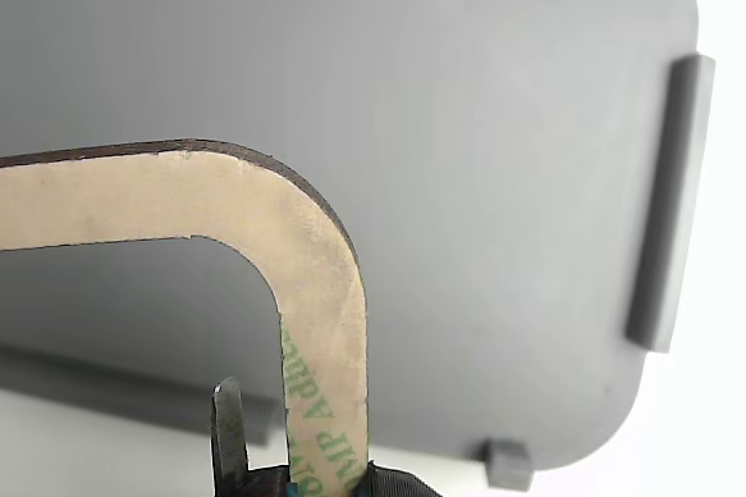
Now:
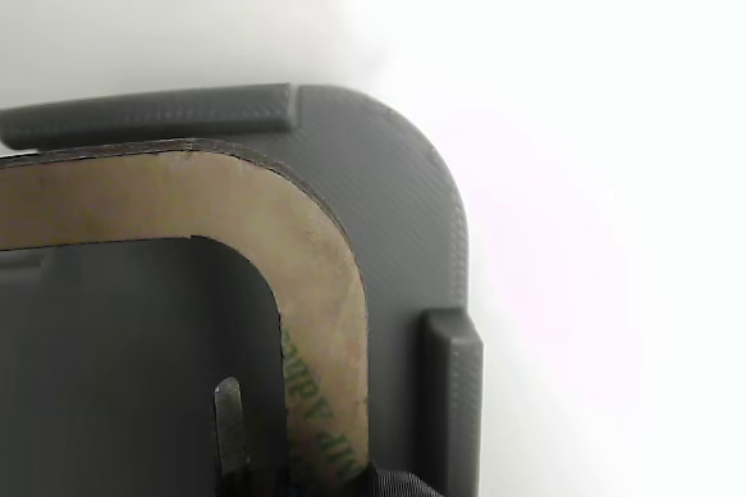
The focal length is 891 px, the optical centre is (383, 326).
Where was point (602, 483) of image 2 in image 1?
[736, 282]
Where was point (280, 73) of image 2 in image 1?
out of view
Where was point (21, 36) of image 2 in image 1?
out of view
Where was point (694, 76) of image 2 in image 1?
out of view
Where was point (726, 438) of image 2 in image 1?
out of view
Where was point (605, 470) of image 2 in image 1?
[740, 272]
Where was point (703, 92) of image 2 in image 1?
out of view
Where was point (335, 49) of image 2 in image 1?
out of view
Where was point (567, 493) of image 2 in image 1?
[711, 284]
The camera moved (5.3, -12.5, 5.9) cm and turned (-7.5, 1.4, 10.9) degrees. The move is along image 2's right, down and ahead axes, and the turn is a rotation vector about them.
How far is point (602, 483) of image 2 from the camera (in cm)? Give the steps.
Match in image 1: (736, 282)
Lens distortion: too large to triangulate
Depth ≈ 24.3 cm
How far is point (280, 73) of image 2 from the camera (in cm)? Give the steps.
Match in image 1: out of view, so can't triangulate
Depth ≈ 20.9 cm
